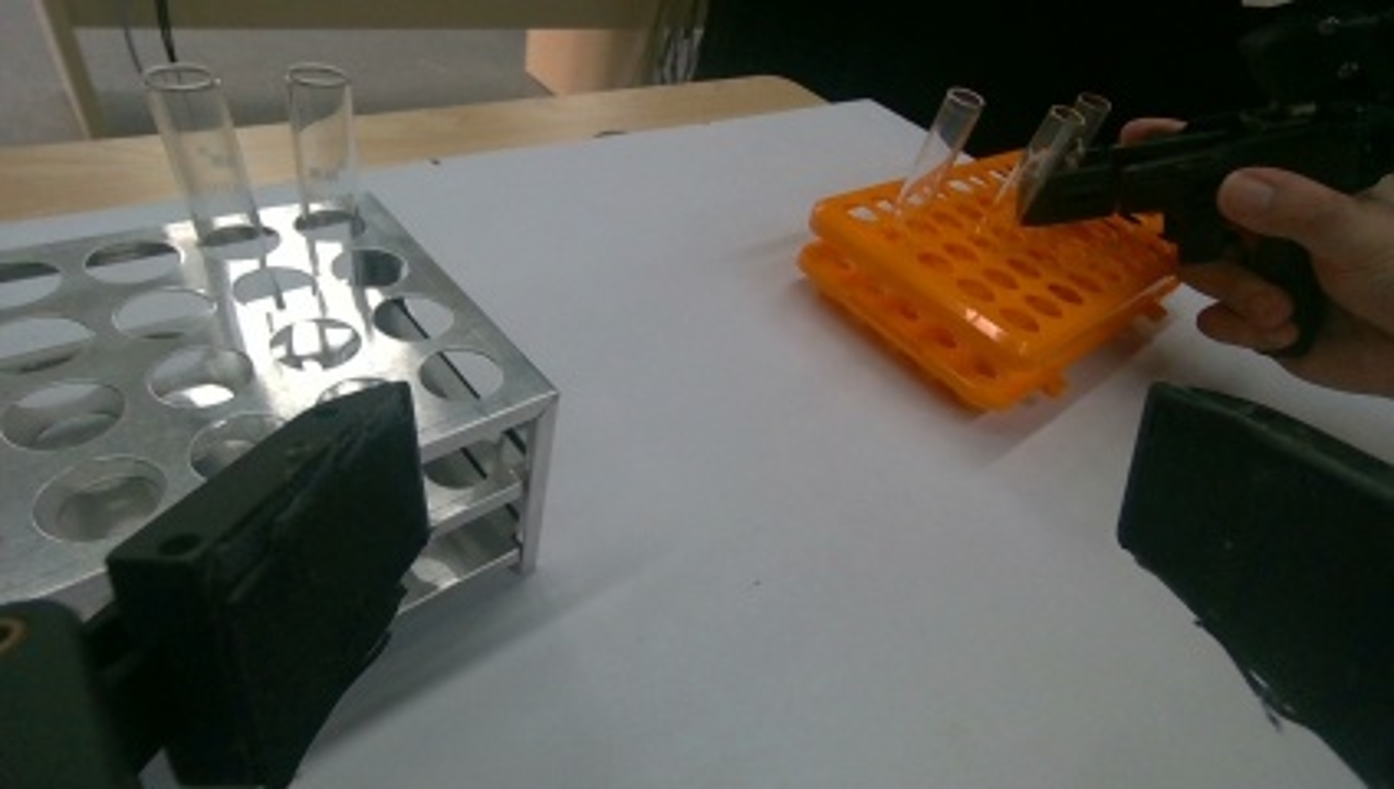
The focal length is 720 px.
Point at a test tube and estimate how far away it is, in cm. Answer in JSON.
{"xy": [185, 100], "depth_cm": 15.7}
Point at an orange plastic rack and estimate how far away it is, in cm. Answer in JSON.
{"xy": [994, 297], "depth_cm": 30.5}
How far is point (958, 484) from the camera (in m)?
0.287
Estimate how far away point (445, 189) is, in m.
0.363
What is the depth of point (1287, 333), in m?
0.331
